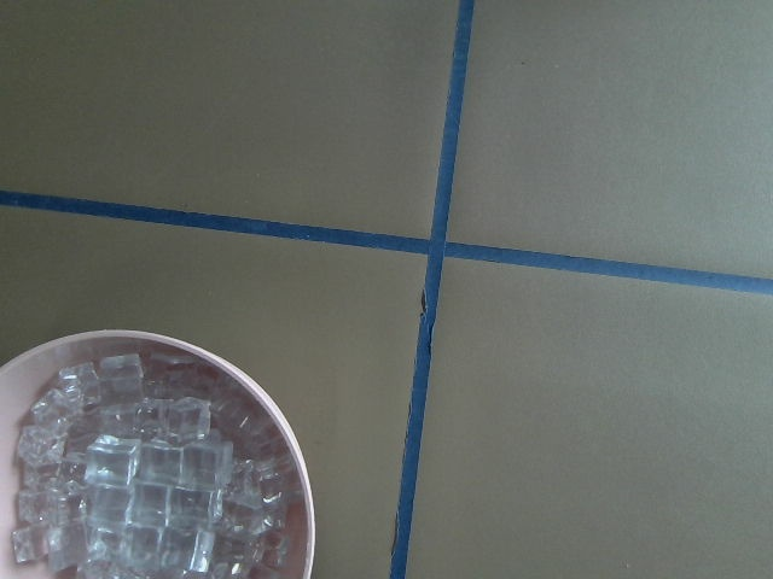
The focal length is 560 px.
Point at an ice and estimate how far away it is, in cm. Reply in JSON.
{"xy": [111, 457], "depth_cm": 31.7}
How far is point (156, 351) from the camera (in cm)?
32.7
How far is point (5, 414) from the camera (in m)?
0.312
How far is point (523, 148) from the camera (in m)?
0.379
